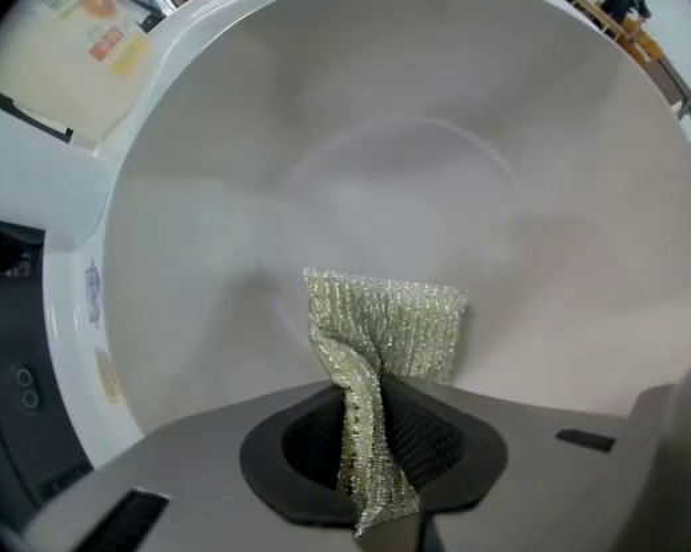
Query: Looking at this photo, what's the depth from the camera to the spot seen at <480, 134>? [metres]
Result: 0.112 metres
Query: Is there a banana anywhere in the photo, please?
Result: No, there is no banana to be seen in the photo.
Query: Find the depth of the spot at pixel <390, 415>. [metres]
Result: 0.085 metres
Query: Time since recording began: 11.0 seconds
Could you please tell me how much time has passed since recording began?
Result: 11.0 seconds have passed since recording began.
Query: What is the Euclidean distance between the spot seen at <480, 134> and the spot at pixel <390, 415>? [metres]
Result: 0.195 metres
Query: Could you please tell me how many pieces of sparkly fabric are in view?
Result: There is one piece of sparkly fabric in view.
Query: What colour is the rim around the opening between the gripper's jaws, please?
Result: The rim around that opening is black.
